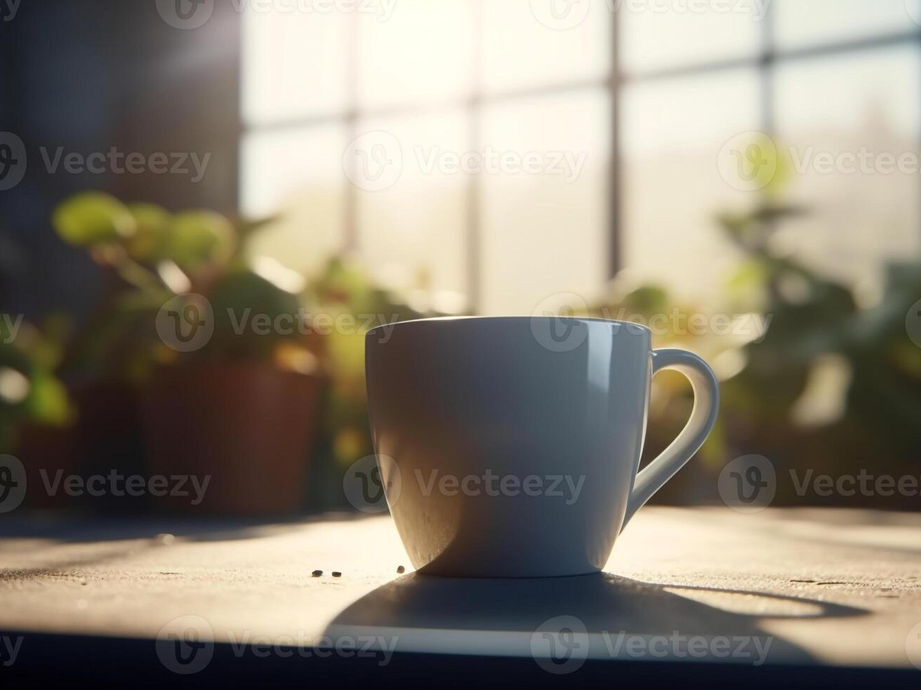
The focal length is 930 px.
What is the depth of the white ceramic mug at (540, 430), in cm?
39.4
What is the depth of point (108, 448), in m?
1.09
